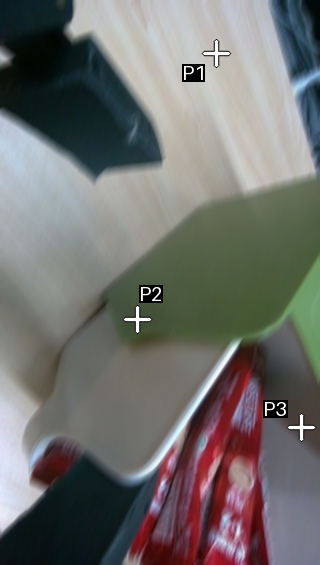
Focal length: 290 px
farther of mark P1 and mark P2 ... Mark P1.
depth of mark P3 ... 175mm.
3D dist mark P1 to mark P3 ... 308mm.
